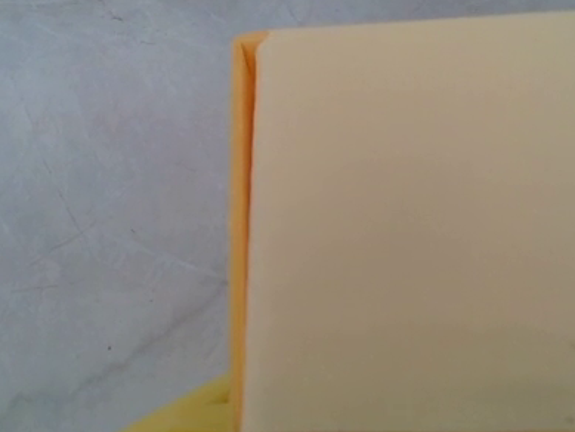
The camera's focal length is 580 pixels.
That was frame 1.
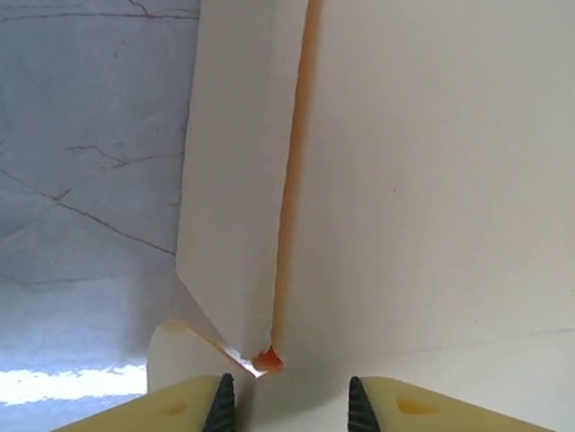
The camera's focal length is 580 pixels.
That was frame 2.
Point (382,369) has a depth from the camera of 10.6cm.
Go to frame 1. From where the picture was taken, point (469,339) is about 5.6cm away.
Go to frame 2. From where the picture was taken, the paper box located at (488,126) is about 10.3cm away.
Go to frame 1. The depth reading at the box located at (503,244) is 5.8cm.
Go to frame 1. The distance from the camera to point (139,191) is 16.5cm.
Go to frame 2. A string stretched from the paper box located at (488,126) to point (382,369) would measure 4.7cm.
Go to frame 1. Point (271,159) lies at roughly 6.2cm from the camera.
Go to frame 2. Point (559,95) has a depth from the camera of 10.9cm.
